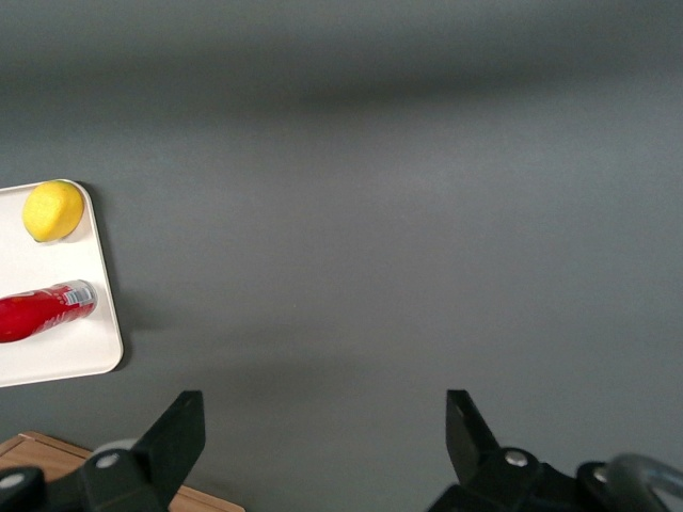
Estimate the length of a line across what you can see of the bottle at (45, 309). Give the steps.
Actual size ≈ 4.8 cm
Endpoints: (41, 289), (50, 327)
Size in pixels = √((50 - 41)² + (327 - 289)²) = 39 px
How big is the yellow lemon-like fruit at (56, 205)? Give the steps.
Actual size ≈ 7.9 cm
Endpoints: (29, 233), (76, 186)
Size in pixels = √((76 - 29)² + (233 - 186)²) = 66 px
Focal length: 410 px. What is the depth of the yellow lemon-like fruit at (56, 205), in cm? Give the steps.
Distance from the camera = focal length × actual size / size in pixels = 410 × 7.9 / 66 = 49.1 cm
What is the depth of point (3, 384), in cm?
57.4
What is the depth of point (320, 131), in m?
0.524
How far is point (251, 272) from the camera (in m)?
0.547
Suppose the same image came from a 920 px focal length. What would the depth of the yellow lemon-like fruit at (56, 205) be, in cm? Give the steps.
Distance from the camera = focal length × actual size / size in pixels = 920 × 7.9 / 66 = 110.1 cm
